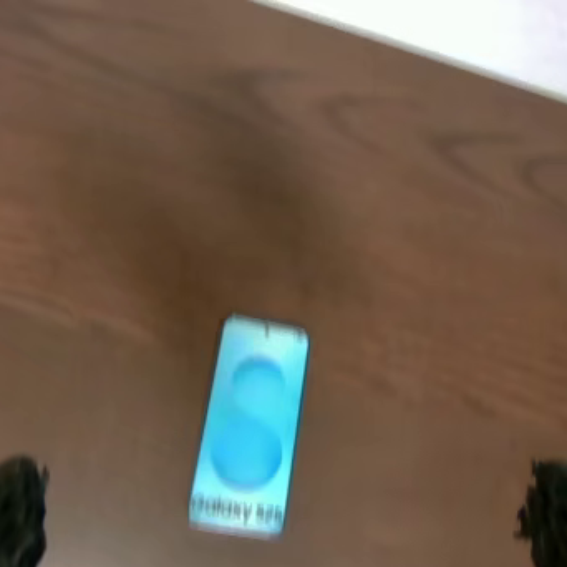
Operator: The small rectangular smartphone at pixel [241, 483] sideways from the fingers: how far?
Robot: 3.0 centimetres left
